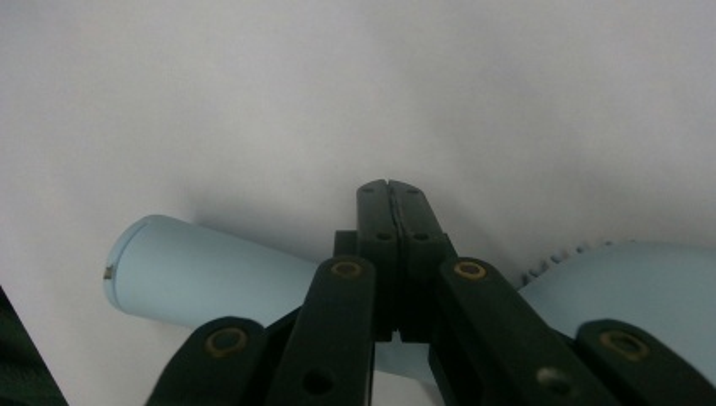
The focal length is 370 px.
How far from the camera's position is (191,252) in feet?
0.347

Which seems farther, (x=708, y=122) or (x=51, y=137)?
(x=51, y=137)

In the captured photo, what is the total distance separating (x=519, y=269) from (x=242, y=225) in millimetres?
92

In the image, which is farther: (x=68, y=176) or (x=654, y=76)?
(x=68, y=176)

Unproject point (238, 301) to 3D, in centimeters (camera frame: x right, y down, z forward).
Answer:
(-2.9, 2.5, 9.1)

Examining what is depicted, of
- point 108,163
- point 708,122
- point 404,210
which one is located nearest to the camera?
point 404,210

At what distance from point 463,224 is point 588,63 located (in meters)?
0.065

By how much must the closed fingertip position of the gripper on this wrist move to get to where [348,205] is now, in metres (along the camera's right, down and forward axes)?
(-0.012, -0.006, 0.011)

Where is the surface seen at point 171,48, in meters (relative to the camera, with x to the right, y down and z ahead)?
(-0.067, -0.056, 0.132)

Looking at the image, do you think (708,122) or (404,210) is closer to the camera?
(404,210)

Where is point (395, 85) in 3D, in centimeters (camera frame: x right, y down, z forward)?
(1.3, -3.9, 12.3)

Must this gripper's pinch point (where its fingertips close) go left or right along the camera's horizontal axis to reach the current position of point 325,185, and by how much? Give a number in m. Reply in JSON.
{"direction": "left", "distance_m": 0.020}

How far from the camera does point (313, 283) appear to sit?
6.9 cm

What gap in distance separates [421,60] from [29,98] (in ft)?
0.480

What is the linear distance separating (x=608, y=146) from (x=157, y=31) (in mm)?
160

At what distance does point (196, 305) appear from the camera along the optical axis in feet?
0.300

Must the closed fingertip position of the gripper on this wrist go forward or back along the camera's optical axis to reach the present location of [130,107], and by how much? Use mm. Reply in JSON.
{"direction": "forward", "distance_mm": 21}

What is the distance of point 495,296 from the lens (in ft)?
0.212

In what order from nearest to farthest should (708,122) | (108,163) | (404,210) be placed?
1. (404,210)
2. (708,122)
3. (108,163)

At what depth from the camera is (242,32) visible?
0.129 m

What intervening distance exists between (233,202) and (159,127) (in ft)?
0.129

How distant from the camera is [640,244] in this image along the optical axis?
112 mm

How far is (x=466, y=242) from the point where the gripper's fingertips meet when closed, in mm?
28

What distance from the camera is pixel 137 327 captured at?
0.427 ft

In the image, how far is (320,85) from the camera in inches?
4.95

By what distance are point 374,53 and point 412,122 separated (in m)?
0.027

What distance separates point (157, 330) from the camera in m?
0.129
